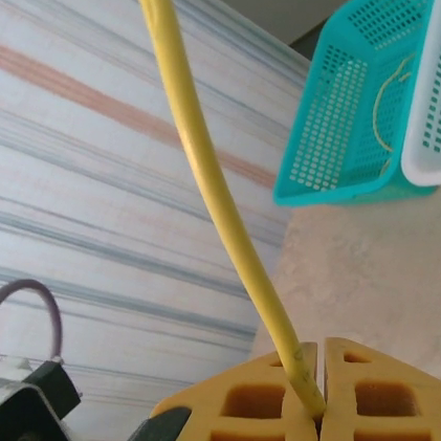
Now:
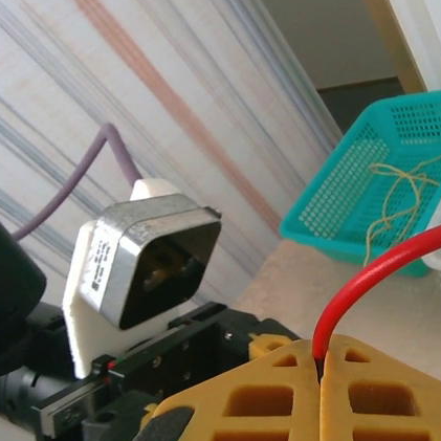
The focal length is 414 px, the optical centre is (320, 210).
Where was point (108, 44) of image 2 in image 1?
[32, 84]
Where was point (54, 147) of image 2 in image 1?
[30, 206]
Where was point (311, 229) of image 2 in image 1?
[308, 185]
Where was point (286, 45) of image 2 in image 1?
[217, 0]
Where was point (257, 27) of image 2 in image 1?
out of view
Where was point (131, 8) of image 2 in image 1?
[37, 37]
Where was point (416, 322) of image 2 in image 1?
[439, 246]
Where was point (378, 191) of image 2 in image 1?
[368, 114]
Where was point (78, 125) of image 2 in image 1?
[42, 176]
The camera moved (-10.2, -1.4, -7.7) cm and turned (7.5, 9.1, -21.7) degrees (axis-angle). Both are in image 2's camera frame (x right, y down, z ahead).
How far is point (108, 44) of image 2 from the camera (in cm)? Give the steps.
Match in image 1: (32, 84)
Lens distortion: small
Without the rotation = (32, 84) rotated by (-7.5, -9.1, 21.7) degrees = (7, 13)
Disparity in x = 7 - 108 = -101 px
Pixels from centre = 7 - 320 = -313 px
Depth = (focal length * move right - pixels from centre * move ahead) / disparity = (414 * (-10.2) - (-313) * (-7.7)) / (-101) = (-4222.8 - 2410.1) / (-101) = -6632.9 / (-101) = 65.7 cm
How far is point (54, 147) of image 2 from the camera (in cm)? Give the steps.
Match in image 1: (30, 206)
Lens distortion: small
Without the rotation = (30, 206) rotated by (-7.5, -9.1, 21.7) degrees = (-60, 128)
Disparity in x = -60 - 54 = -114 px
Pixels from centre = -60 - 320 = -380 px
Depth = (focal length * move right - pixels from centre * move ahead) / disparity = (414 * (-10.2) - (-380) * (-7.7)) / (-114) = (-4222.8 - 2926) / (-114) = -7148.8 / (-114) = 62.7 cm
